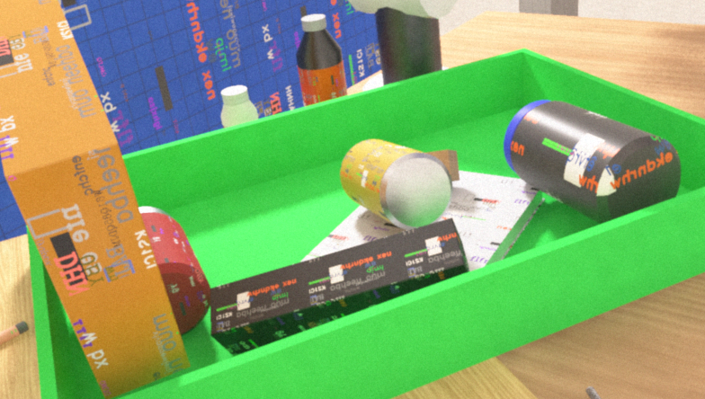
Q1. How far into the scene is the bottle at <319, 63>, counting from the camera?
A1. About 95.8 centimeters

Q2. The spot at <281, 19> is how far from the camera?
A2. About 134.8 centimeters

Q3. Depth to the spot at <58, 308>, please.
A3. About 64.5 centimeters

Q4. What's the camera depth reading for the can at <397, 182>?
A4. About 63.3 centimeters

Q5. Let me know the depth of the spot at <243, 324>.
A5. About 57.8 centimeters

